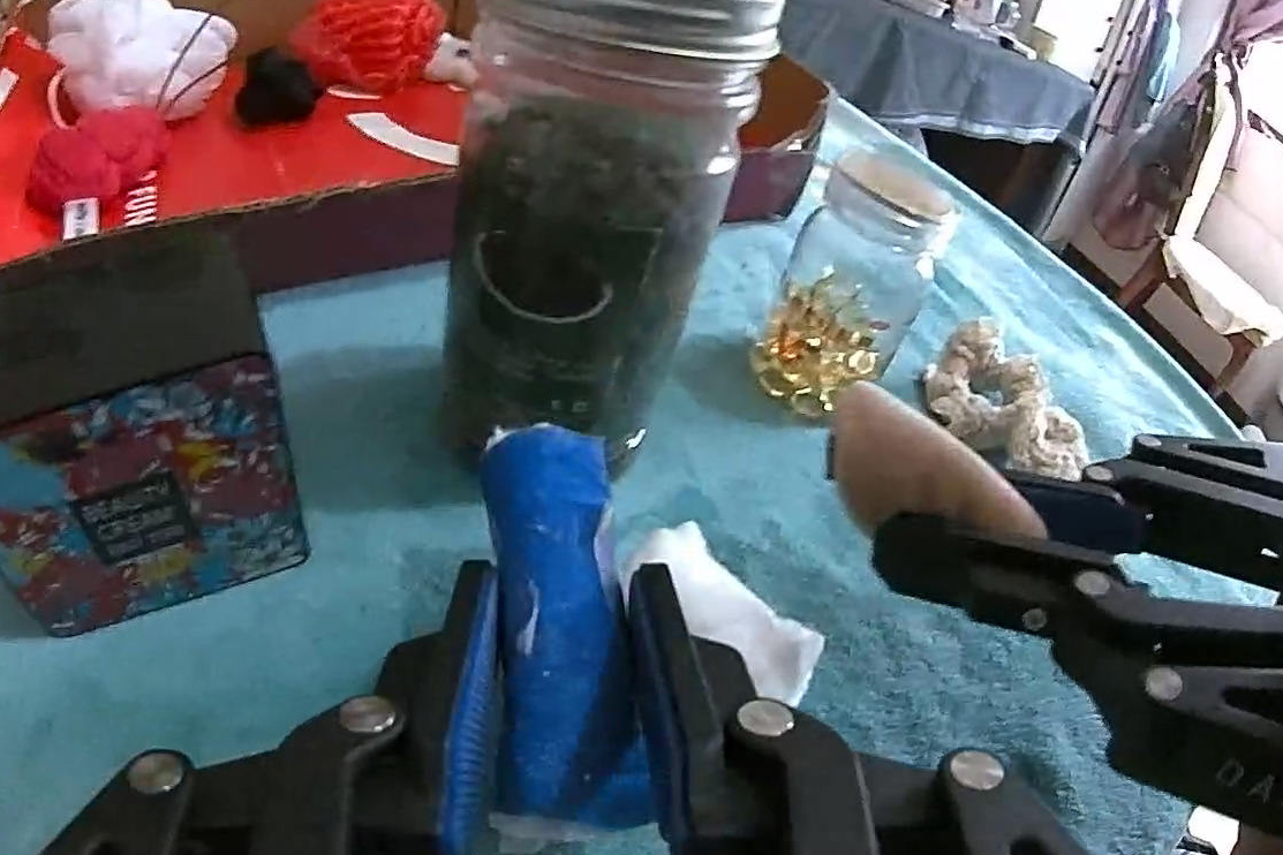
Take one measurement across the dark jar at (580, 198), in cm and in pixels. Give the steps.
True size ≈ 5.3 cm
Edge pixels: (459, 182), (721, 218)
Apparent size = √((721 - 459)² + (218 - 182)²) = 264 px
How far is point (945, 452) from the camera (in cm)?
12.9
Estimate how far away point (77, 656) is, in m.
0.123
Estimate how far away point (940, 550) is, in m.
0.125
